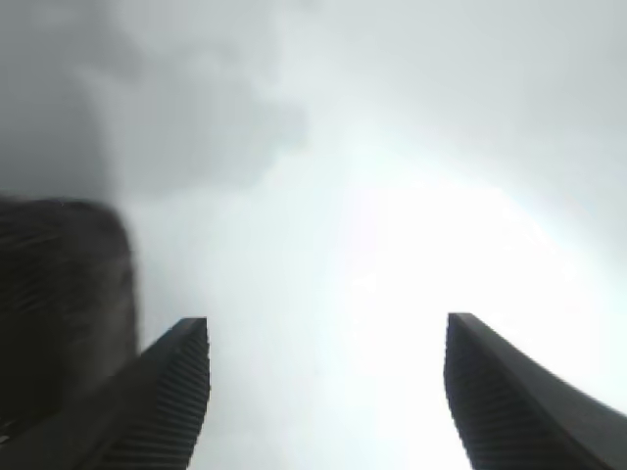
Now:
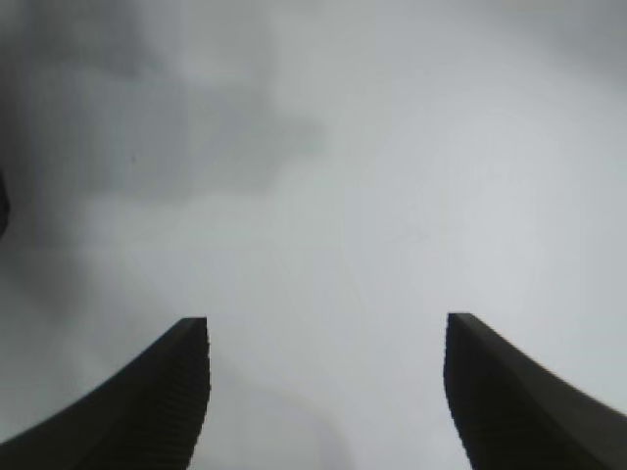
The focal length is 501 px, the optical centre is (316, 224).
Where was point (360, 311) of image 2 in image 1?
out of view
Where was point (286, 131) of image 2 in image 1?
out of view
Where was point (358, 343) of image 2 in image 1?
out of view
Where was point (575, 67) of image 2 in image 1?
out of view
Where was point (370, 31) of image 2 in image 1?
out of view
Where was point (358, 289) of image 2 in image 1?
out of view
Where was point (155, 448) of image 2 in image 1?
on the gripper
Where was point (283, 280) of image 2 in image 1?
out of view
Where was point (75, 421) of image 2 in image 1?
on the gripper
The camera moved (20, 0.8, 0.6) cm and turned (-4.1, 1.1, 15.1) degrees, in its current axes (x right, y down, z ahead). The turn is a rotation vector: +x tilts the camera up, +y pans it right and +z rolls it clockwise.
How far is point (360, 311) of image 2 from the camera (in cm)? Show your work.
Match in image 1: out of view, so can't triangulate
Estimated depth: about 30.0 cm
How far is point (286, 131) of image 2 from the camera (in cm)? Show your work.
Match in image 1: out of view, so can't triangulate
Estimated depth: about 27.4 cm
